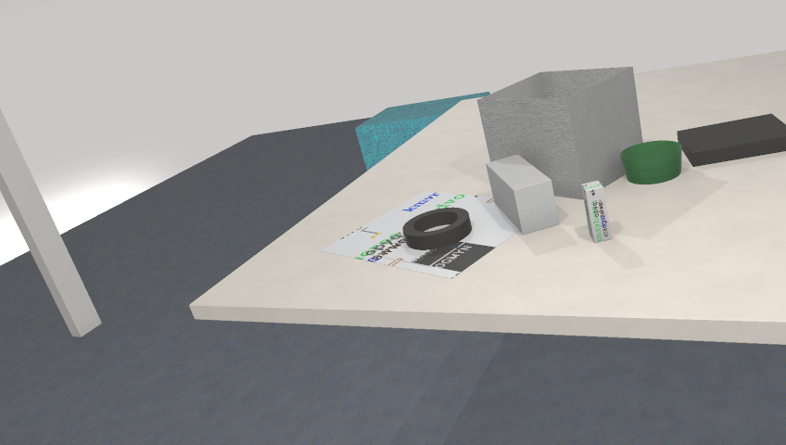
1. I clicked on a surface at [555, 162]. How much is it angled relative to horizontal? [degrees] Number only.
90
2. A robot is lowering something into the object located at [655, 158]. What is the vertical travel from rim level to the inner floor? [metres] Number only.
0.039
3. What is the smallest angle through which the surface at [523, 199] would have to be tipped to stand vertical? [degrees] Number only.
0
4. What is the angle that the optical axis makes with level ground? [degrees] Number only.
20
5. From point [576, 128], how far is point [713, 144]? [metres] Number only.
0.235
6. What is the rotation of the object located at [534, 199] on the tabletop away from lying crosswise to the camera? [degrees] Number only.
83
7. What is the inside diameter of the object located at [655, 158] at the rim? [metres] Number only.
0.090
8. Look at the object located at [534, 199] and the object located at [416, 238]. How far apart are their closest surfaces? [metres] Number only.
0.058
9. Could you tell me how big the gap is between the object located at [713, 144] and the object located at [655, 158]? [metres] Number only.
0.016
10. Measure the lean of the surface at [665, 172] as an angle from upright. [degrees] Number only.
8
